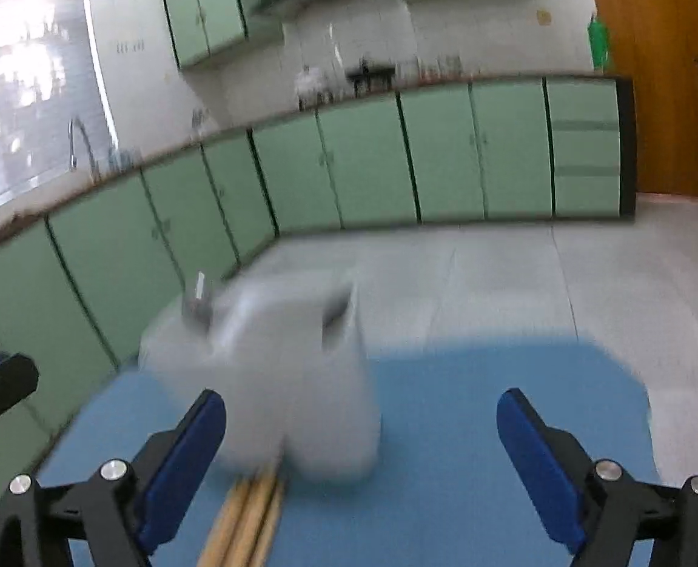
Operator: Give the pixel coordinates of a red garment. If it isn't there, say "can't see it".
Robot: can't see it
Operator: Using depth, how far is the spot at pixel (111, 256) from the blue mat at pixel (452, 494), in feet? A rough figure will do. If it isn't there, say "can't see it".
Robot: 5ft
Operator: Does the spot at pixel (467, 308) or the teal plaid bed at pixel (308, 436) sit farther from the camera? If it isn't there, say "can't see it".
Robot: can't see it
Operator: The spot at pixel (336, 337) or the spot at pixel (662, 241): which one is nearer the camera?
Robot: the spot at pixel (336, 337)
Operator: Give the pixel coordinates of a white two-compartment utensil holder. If it isn't there, say "can't see it".
Robot: (295, 379)
Operator: Checking: how far is the spot at pixel (150, 327) from my camera right now, in feet? A rough figure will do.
Robot: 5ft
